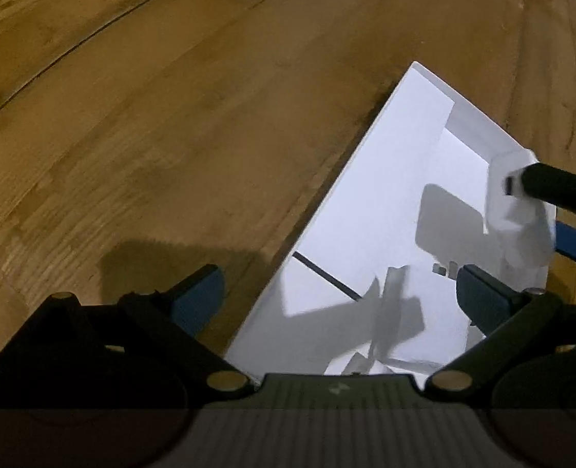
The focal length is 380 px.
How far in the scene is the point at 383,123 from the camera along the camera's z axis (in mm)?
247

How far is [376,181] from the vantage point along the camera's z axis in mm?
232

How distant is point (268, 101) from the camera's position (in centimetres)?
26.4

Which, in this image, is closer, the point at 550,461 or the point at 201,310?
the point at 550,461

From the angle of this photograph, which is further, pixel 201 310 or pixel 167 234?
pixel 167 234

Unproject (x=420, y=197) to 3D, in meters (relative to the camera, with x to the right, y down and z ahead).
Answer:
(0.097, -0.026, 0.273)

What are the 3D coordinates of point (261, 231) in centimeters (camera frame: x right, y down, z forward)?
(-1.6, -0.2, 23.1)

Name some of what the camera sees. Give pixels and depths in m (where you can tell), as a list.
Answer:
- charger (521, 212)
- white open box (387, 217): 0.227 m

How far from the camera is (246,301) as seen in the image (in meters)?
0.21

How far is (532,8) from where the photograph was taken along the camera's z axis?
521 millimetres

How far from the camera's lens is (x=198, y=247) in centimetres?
21.6

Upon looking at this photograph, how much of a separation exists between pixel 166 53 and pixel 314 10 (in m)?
0.15

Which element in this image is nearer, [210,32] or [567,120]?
[210,32]

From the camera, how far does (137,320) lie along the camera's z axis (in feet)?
0.29

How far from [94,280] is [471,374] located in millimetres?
190

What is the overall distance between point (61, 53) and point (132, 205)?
13.9 cm

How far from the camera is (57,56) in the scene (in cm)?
22.5

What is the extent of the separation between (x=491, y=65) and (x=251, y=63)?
11.72 inches
